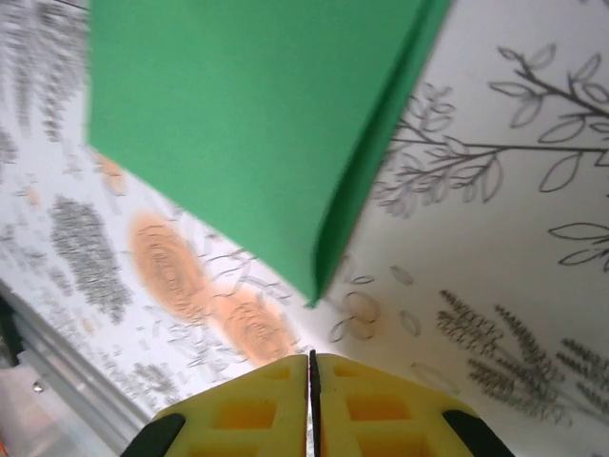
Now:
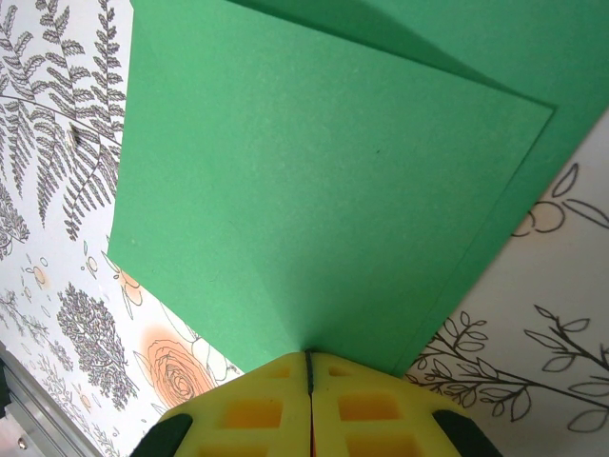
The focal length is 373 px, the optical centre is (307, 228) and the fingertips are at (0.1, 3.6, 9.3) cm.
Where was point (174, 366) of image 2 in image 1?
[161, 254]
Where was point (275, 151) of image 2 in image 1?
out of view
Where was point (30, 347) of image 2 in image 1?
[32, 281]
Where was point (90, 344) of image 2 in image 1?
[83, 258]
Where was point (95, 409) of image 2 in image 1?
[97, 331]
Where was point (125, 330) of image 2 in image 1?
[112, 230]
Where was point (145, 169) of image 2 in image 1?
[114, 31]
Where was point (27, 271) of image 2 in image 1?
[19, 196]
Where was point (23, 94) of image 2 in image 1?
out of view
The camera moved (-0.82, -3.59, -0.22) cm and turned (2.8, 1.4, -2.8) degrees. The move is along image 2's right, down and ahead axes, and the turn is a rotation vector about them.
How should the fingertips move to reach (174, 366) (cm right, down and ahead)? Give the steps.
Same point in image 1: (161, 254)
Lens distortion: small
Without the rotation = (161, 254) rotated by (-2.8, -1.4, 2.8) degrees = (148, 265)
Disparity in y = 265 - 366 = -101 px
Pixels from centre = 265 - 228 = 37 px
Depth = (focal length × move down - pixels from centre × move ahead) / disparity = (373 × (-3.59) - 37 × (-0.22)) / (-101) = (-1339.07 - (-8.14)) / (-101) = -1330.93 / (-101) = 13.2 cm
Right of the camera = (x - centre x) × depth / focal length = (174 - 307) × 13.2 / 373 = -4.7 cm
Down from the camera = (y - centre y) × depth / focal length = (366 - 228) × 13.2 / 373 = 4.9 cm
Offset = (right, down, depth) - fingertips = (-4.7, 4.9, 13.2) - (0.1, 3.6, 9.3) = (-4.8, 1.3, 3.9) cm
Between the fingers? no
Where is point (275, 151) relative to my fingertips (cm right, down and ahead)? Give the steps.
Same point in image 1: out of view, so can't triangulate
Depth ≈ 7.7 cm
Right of the camera = (x - centre x) × depth / focal length = (275 - 307) × 7.7 / 373 = -0.7 cm
Down from the camera = (y - centre y) × depth / focal length = (151 - 228) × 7.7 / 373 = -1.6 cm
Offset = (right, down, depth) - fingertips = (-0.7, -1.6, 7.7) - (0.1, 3.6, 9.3) = (-0.8, -5.2, -1.6) cm
Between the fingers? no
